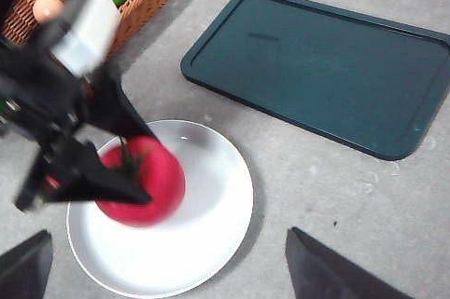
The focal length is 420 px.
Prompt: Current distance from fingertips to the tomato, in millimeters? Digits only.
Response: 225

